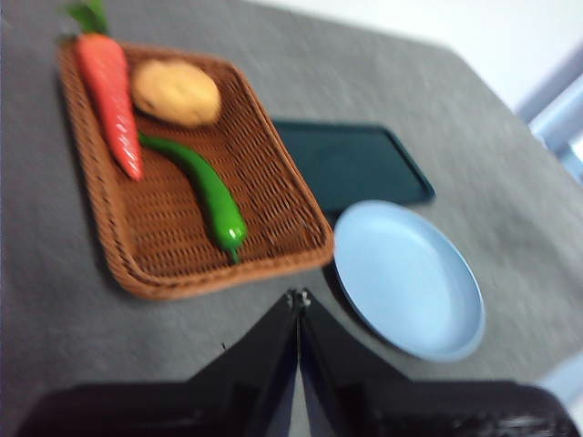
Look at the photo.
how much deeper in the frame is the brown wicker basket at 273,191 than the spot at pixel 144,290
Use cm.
around 15.9 cm

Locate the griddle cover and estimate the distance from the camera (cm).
not visible

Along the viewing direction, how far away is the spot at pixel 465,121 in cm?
around 84.9 cm

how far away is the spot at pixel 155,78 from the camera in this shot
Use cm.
around 41.0 cm

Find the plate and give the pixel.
408,277

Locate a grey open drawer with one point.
can't see any grey open drawer

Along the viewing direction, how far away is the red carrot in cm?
around 37.3 cm

